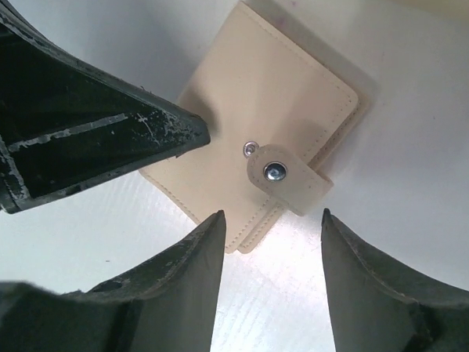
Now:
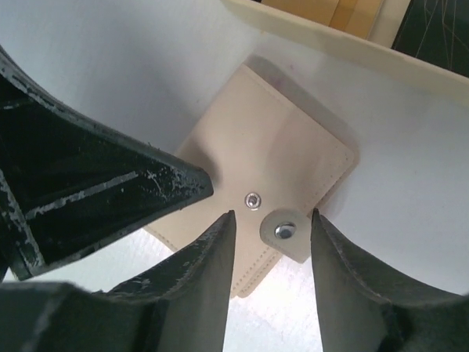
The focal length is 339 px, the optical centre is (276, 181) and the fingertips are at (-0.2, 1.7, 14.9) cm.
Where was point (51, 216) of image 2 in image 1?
[40, 154]
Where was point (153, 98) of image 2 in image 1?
[155, 47]
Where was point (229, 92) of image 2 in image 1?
[226, 33]
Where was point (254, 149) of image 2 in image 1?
[253, 95]
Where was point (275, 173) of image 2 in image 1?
[274, 120]
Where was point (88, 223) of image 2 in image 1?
[79, 164]
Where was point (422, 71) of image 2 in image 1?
out of view
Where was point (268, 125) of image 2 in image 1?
[267, 69]
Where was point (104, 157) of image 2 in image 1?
[93, 98]
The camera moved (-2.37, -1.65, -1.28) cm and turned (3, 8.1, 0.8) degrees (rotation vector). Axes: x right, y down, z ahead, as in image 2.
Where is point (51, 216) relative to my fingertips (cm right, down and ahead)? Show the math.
In image 1: (40, 154)
Lens distortion: small
Corrected for the turn = (40, 154) rotated by (-3, -8.1, -0.8) degrees = (-39, 174)
Shift in x = -39 - 51 = -90 px
Pixels from centre = -39 - 276 = -315 px
Depth = (focal length · move right - pixels from centre · move ahead) / shift = (339 · (-2.37) - (-315) · (-1.28)) / (-90) = (-803.43 - 403.2) / (-90) = -1206.63 / (-90) = 13.4 cm
Right of the camera = (x - centre x) · depth / focal length = (51 - 276) · 13.4 / 339 = -8.9 cm
Down from the camera = (y - centre y) · depth / focal length = (216 - 181) · 13.4 / 339 = 1.4 cm
From the fingertips = (right, down, depth) - fingertips = (-8.9, 1.4, 13.4) - (-0.2, 1.7, 14.9) = (-8.7, -0.3, -1.5) cm
Between the fingers? no
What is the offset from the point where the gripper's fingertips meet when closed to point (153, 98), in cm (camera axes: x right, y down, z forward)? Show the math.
In image 1: (155, 47)
Lens distortion: small
Corrected for the turn = (155, 47) rotated by (-3, -8.1, -0.8) degrees = (99, 61)
Shift in x = 99 - 153 = -54 px
Pixels from centre = 99 - 276 = -177 px
Depth = (focal length · move right - pixels from centre · move ahead) / shift = (339 · (-2.37) - (-177) · (-1.28)) / (-54) = (-803.43 - 226.56) / (-54) = -1029.99 / (-54) = 19.1 cm
Right of the camera = (x - centre x) · depth / focal length = (153 - 276) · 19.1 / 339 = -6.9 cm
Down from the camera = (y - centre y) · depth / focal length = (98 - 181) · 19.1 / 339 = -4.7 cm
From the fingertips = (right, down, depth) - fingertips = (-6.9, -4.7, 19.1) - (-0.2, 1.7, 14.9) = (-6.7, -6.4, 4.2) cm
Between the fingers? no
